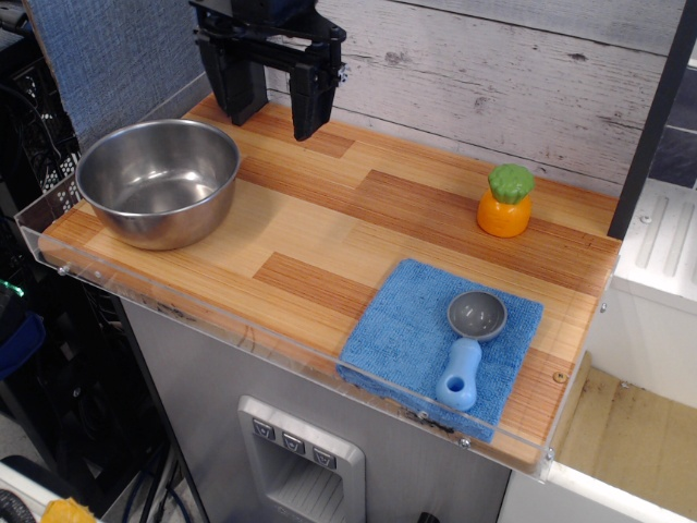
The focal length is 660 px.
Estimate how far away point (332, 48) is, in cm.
34.9
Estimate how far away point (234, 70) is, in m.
0.40
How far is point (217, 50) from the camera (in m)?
0.38
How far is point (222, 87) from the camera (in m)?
0.40
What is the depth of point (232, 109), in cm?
41.2
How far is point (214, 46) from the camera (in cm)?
37.7
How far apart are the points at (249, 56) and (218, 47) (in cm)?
1.9
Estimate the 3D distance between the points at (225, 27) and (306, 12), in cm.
5.3
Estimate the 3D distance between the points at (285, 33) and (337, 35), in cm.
2.8
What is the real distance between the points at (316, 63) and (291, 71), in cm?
1.5
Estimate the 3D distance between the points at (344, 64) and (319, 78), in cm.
1.6
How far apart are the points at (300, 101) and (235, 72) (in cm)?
5.9
